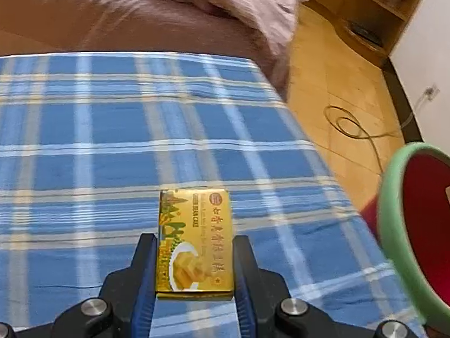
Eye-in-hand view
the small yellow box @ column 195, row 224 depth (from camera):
114 mm
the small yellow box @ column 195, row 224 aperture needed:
25 mm
